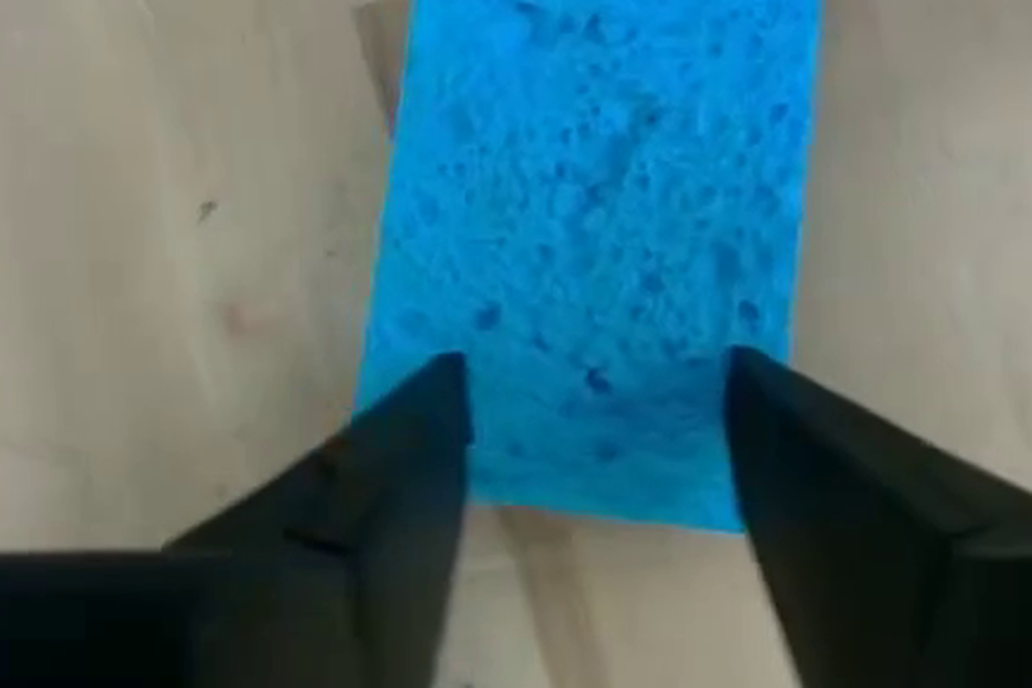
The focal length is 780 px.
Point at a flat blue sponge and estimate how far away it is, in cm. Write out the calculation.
Location: (599, 174)
Opposite edges: (392, 142), (806, 196)
Apparent span = sqrt((806 - 392)^2 + (196 - 142)^2) = 418 px
Real span ≈ 6.3 cm
Distance from the camera = focal length * real span / apparent span = 780 * 6.3 / 418 = 11.8 cm
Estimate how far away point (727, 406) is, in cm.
10.4
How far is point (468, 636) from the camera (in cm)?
13.8
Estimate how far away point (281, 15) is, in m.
0.14
